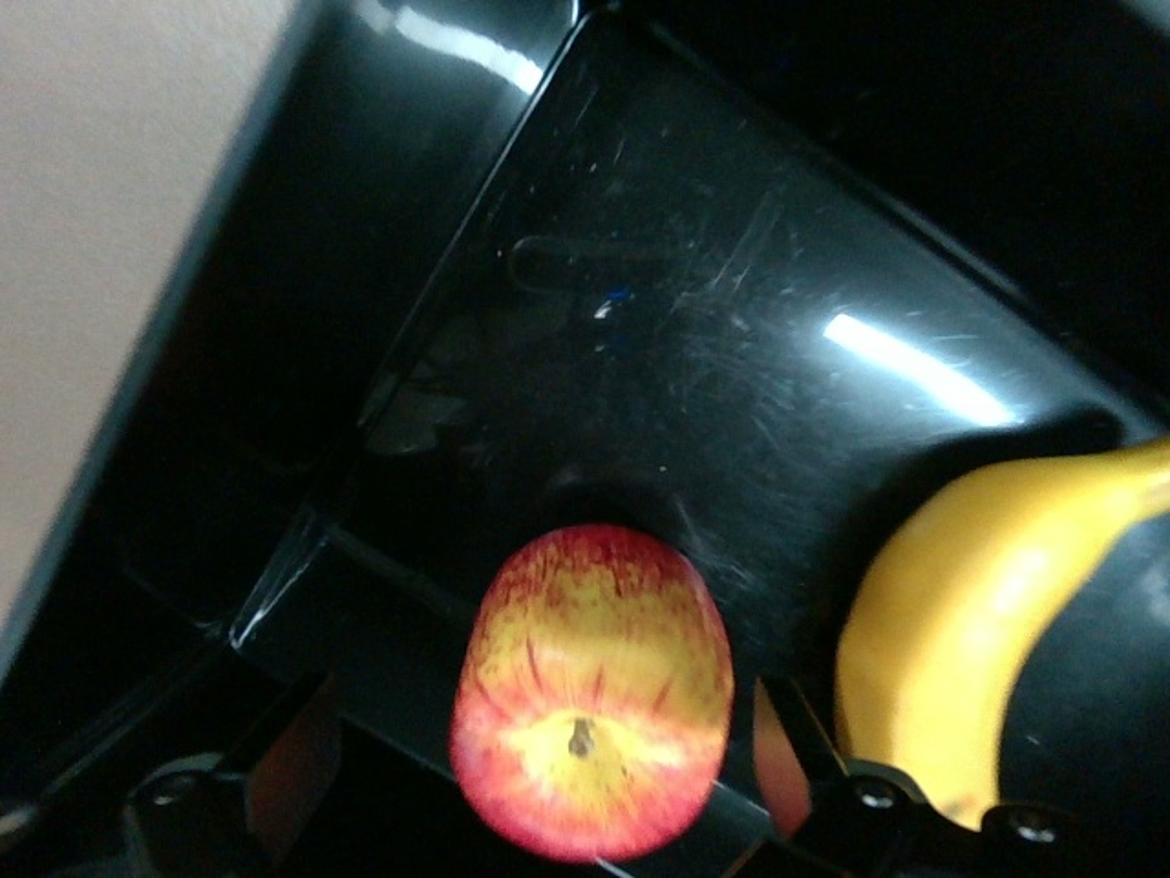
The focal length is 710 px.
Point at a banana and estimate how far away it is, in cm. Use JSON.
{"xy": [969, 624], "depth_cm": 17.3}
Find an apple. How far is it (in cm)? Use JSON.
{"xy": [589, 697], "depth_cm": 14.6}
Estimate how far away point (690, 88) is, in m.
0.179
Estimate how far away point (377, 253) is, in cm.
15.2
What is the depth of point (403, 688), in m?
0.227
